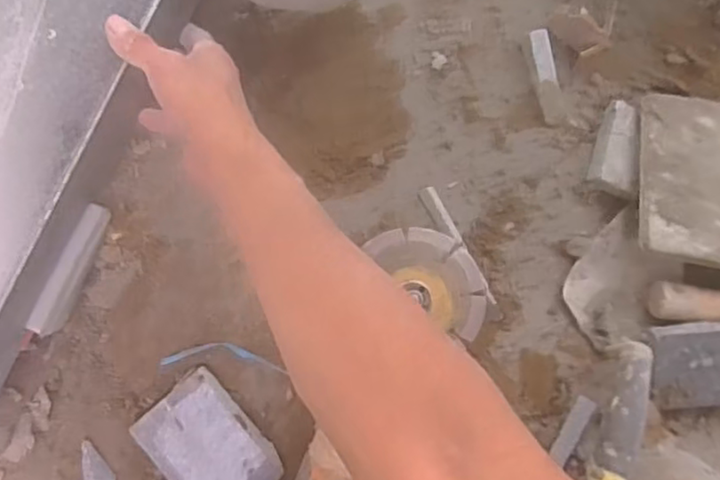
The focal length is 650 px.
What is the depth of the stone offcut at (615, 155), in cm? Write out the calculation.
Edge pixels: (616, 100), (614, 196)
True span ≈ 8.8 cm
Span in the image = √((616 - 614)² + (196 - 100)²) = 96 px
Depth = focal length · true span / span in the image = 650 · 8.8 / 96 = 59.6 cm
